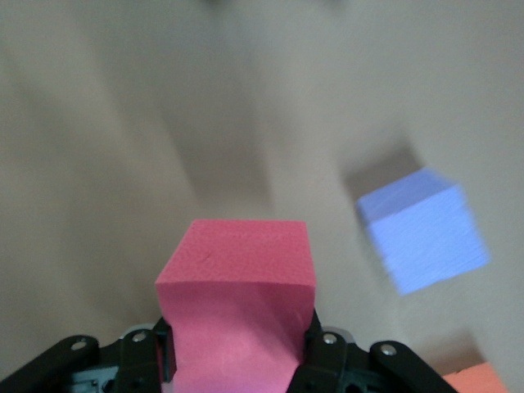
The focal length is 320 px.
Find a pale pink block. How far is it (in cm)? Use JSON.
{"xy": [235, 286], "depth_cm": 12.0}
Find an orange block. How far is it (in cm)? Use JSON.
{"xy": [479, 378], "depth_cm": 27.9}
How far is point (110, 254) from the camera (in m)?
0.315
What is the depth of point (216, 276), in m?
0.122
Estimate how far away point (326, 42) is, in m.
0.235
